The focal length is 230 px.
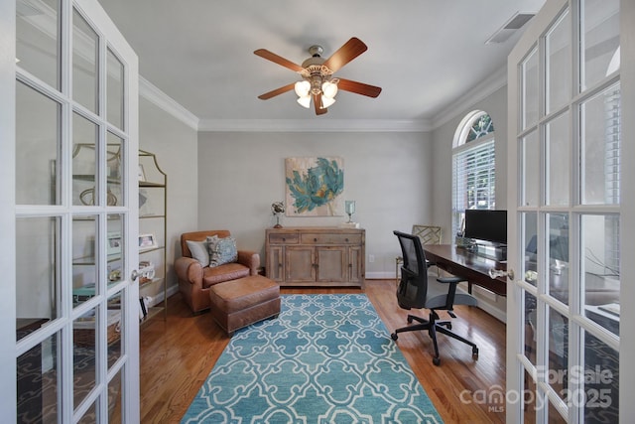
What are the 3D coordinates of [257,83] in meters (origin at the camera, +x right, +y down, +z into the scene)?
(-0.67, -1.42, 2.53)

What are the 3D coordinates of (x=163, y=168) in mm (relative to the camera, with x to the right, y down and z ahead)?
(-1968, -557, 2908)

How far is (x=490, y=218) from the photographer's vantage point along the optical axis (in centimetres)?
226

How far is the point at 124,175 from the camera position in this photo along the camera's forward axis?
103 cm

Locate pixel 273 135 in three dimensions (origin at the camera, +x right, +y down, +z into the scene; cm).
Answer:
(-72, -124, 370)

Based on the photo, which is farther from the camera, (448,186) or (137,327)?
(448,186)

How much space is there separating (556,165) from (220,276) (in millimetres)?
2848

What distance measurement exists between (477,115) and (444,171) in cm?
82

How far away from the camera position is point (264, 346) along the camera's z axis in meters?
1.98

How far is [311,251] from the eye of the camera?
337 cm

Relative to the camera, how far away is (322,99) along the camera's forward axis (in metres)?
2.02

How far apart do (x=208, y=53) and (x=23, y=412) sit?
2.42m

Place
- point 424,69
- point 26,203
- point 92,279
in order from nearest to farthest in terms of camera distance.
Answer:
point 26,203, point 92,279, point 424,69

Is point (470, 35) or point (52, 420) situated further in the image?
point (470, 35)

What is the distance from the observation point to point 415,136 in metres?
3.75

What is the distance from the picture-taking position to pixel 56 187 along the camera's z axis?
2.31ft

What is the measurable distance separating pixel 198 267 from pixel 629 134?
9.80 ft

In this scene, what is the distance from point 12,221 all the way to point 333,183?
337 cm

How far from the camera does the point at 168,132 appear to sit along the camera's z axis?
118 inches

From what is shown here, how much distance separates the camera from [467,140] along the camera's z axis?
10.3 feet

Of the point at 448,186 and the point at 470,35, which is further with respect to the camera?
the point at 448,186

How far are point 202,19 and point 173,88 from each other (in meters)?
1.33

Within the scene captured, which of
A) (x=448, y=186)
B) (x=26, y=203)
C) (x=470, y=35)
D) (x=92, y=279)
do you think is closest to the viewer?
(x=26, y=203)
